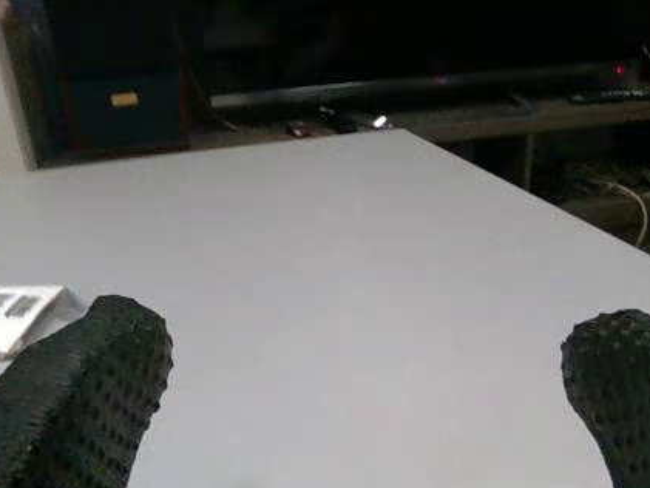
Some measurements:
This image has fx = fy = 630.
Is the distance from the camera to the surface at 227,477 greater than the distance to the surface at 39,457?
yep

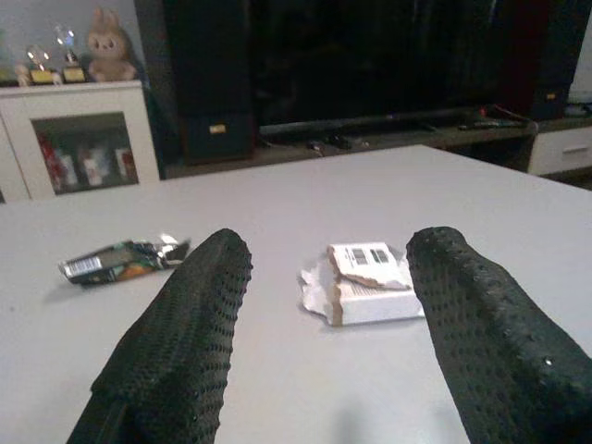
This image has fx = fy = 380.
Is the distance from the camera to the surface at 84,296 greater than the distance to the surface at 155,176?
nope

